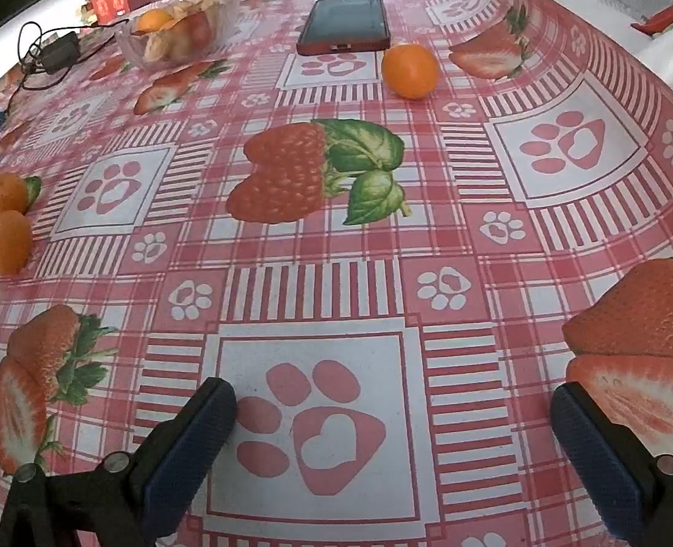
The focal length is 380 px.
Which is further off, pixel (523, 508) or the tablecloth seen at (326, 248)? The tablecloth seen at (326, 248).
distance from camera to pixel (325, 473)? About 100 millimeters.
Compare the depth of pixel (611, 227) and pixel (421, 448); which is closer to the camera? Pixel (421, 448).
Find the distance between pixel (125, 340) and the camera. About 133 millimeters.
